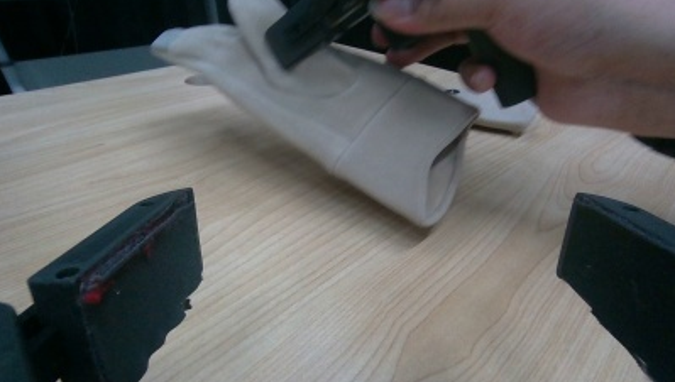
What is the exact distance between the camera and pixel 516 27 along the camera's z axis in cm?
15.1

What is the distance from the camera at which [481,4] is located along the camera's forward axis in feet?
0.503

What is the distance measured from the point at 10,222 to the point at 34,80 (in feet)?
4.293

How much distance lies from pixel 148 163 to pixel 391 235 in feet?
0.612

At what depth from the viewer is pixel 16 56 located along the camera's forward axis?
1.209 m

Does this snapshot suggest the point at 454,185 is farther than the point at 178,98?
No

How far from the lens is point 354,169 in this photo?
0.208 metres

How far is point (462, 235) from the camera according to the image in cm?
20.2

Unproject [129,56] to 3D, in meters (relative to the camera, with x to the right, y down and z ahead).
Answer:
(-0.746, -0.483, 1.326)

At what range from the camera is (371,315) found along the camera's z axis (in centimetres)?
15.8

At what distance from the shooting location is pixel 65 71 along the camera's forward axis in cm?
123.1

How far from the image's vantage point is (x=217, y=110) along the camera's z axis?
35.5cm

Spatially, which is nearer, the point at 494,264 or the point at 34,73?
the point at 494,264

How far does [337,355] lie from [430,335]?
3.9cm

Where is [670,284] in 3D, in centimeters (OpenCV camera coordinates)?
(5.8, 1.6, 6.2)

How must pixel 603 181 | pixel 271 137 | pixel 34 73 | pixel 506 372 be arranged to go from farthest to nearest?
pixel 34 73 → pixel 271 137 → pixel 603 181 → pixel 506 372

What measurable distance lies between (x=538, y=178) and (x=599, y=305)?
198 mm

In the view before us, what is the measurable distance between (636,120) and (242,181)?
0.217m

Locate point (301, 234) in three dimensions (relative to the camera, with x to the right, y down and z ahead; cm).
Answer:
(-1.9, 2.4, 20.3)

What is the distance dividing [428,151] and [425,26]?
0.062 metres

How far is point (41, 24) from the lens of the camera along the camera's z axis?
1257 millimetres

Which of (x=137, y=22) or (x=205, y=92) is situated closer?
(x=205, y=92)

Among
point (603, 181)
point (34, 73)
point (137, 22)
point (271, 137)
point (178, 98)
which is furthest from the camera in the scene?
point (137, 22)
